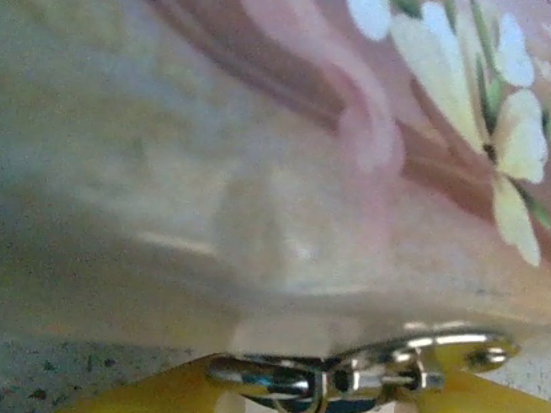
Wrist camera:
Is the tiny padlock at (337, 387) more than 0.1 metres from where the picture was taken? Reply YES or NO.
NO
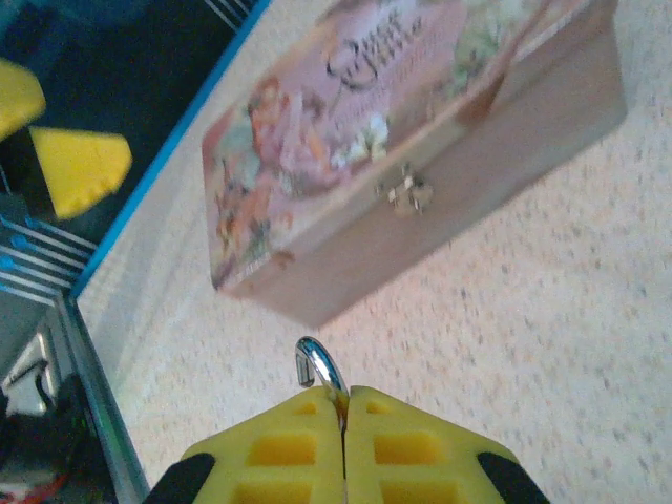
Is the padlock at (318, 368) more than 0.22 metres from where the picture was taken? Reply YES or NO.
NO
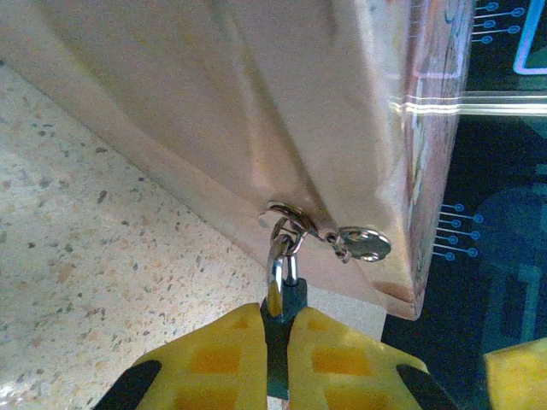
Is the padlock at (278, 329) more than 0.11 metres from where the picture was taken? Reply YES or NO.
NO
